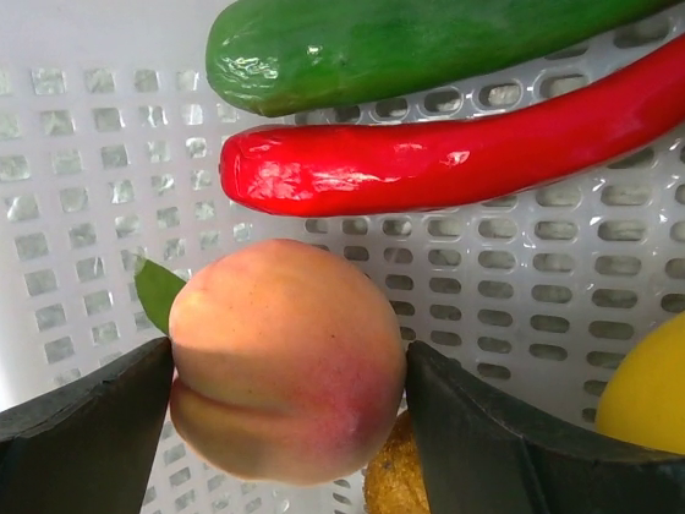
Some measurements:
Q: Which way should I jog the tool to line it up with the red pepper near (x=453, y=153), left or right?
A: right
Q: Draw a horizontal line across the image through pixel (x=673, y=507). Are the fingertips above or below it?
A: above
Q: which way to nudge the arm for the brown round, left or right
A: right
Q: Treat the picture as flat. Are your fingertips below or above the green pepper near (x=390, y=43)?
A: below
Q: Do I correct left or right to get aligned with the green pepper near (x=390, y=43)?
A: right
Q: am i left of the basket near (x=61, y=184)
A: no
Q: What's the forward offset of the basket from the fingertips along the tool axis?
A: ~2.4 cm
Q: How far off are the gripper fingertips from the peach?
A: ~2.9 cm
